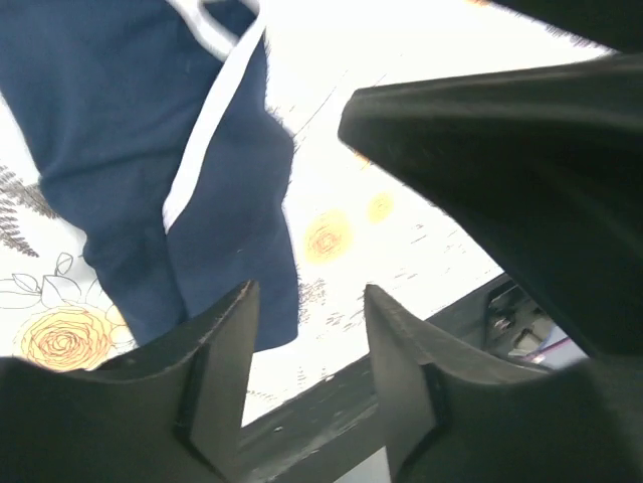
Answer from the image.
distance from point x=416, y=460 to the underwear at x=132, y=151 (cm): 14.4
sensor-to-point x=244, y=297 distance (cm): 12.4
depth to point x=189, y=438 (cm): 6.4
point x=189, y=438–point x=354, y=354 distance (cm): 24.0
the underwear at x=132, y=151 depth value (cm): 15.4
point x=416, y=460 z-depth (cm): 7.1
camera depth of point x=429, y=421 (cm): 6.1
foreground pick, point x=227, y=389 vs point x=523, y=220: point x=523, y=220
